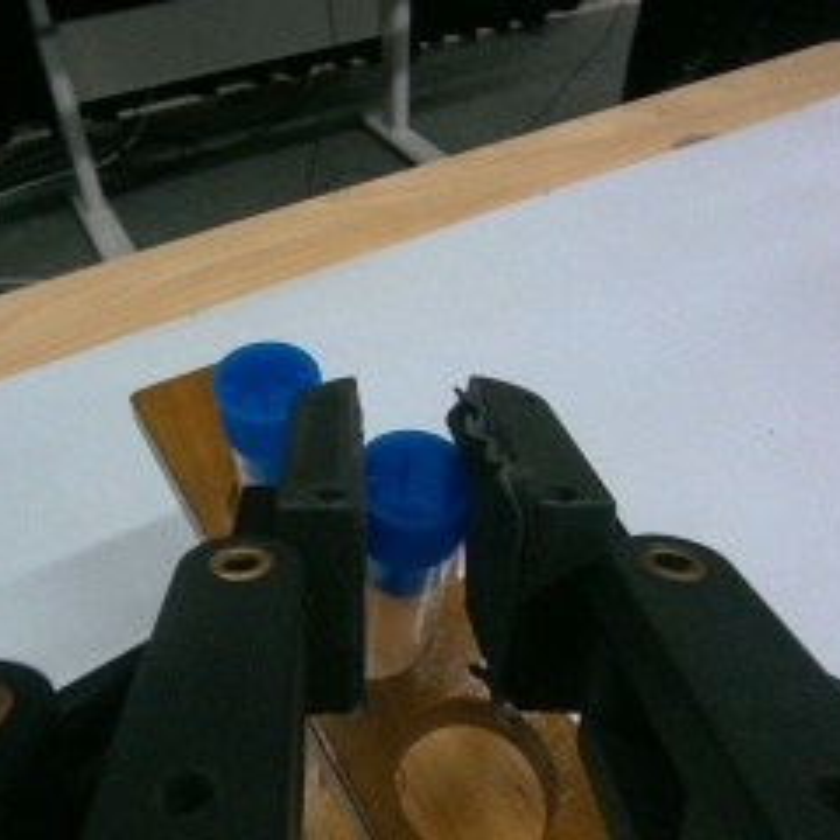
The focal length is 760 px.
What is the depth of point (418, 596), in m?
0.10
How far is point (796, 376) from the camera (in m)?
0.29
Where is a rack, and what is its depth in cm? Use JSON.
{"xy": [180, 421], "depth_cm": 16.3}
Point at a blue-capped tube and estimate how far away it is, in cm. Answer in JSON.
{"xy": [411, 491], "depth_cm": 9.1}
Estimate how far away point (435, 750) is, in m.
0.09
